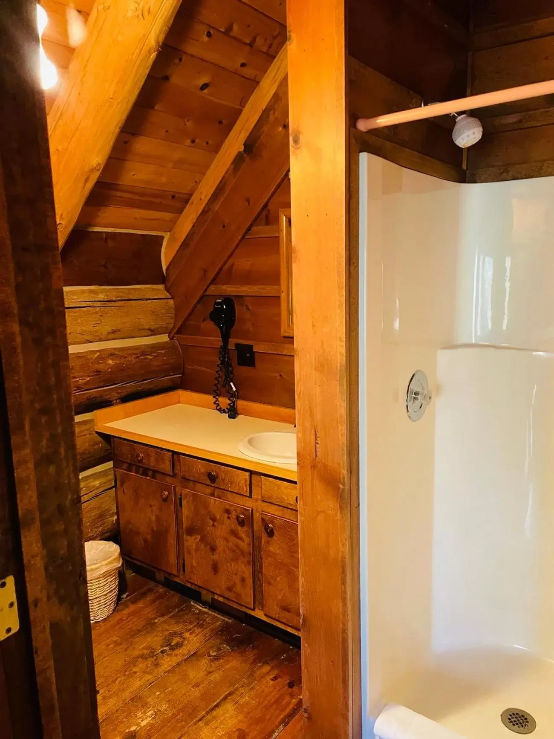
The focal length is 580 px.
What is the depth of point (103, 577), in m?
2.49
